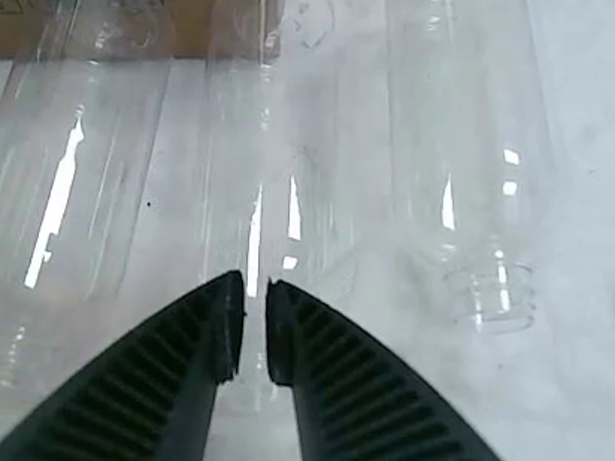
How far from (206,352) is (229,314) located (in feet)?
0.04

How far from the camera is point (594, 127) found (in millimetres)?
213

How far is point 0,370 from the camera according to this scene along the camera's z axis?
17.4 centimetres

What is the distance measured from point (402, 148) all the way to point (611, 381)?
0.09 meters

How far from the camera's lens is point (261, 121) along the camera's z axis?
0.681 ft

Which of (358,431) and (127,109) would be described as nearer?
(358,431)

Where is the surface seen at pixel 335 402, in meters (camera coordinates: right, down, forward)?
(0.004, 0.026, 0.105)

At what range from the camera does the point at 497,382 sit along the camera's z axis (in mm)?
175

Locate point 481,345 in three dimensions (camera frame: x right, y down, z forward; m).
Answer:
(0.046, 0.030, 0.179)

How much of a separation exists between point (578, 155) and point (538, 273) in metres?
0.04

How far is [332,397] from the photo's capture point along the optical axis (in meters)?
0.11

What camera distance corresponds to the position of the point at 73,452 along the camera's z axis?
0.09 m

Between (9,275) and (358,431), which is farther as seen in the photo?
(9,275)

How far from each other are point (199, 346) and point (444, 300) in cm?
9.1

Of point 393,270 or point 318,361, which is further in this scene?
point 393,270

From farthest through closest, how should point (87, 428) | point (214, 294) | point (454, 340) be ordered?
1. point (454, 340)
2. point (214, 294)
3. point (87, 428)

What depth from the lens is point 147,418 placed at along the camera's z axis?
0.10 metres

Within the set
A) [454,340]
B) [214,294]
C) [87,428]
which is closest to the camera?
[87,428]

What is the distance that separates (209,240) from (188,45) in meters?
0.07

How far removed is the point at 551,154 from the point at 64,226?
147 mm

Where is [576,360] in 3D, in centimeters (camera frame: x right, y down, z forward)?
(6.9, 3.3, 17.8)

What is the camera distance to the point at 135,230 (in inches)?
7.70

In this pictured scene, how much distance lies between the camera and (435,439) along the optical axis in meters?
0.09
